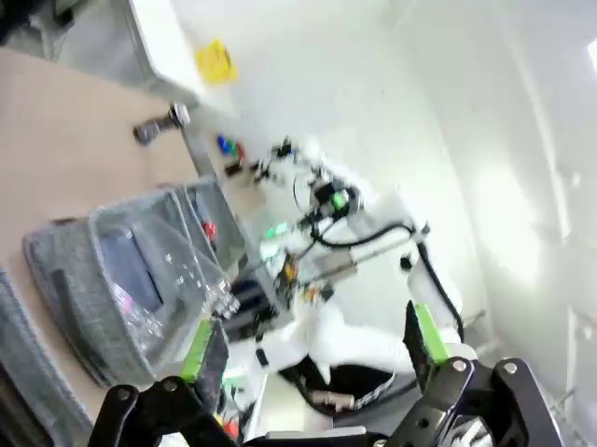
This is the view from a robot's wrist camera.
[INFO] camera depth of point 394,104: 3.24 meters
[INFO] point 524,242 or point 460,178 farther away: point 460,178
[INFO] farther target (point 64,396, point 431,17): point 431,17
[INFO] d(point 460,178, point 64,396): 3.51 meters
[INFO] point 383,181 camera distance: 3.46 meters
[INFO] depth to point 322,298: 3.04 meters
